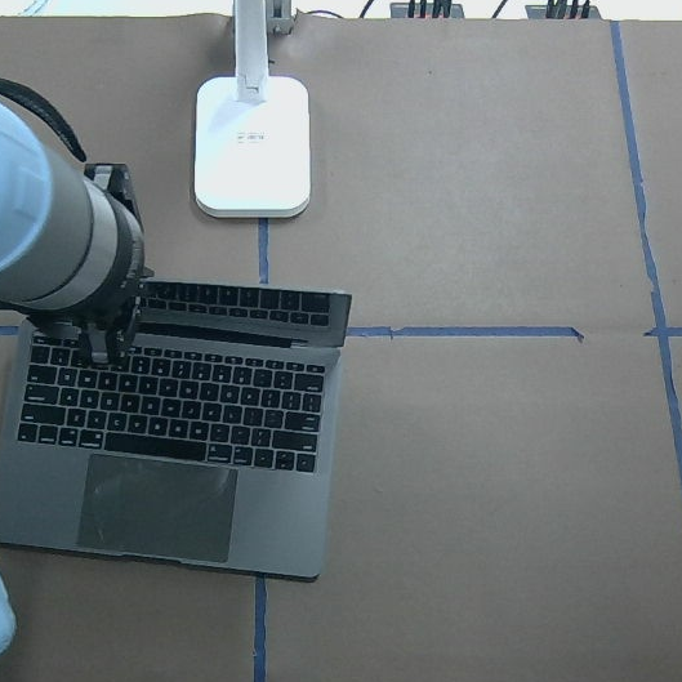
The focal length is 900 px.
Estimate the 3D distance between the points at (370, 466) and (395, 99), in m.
0.43
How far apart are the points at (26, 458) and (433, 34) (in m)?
0.66
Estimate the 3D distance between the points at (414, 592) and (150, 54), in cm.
66.7
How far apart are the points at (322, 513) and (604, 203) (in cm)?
45.9
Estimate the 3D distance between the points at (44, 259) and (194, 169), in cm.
58.9
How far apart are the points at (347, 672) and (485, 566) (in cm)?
15.8
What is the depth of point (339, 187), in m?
0.96
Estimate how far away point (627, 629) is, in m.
0.80
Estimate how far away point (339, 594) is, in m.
0.81
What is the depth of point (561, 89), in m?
1.01
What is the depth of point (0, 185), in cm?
32.8
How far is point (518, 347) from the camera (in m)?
0.89
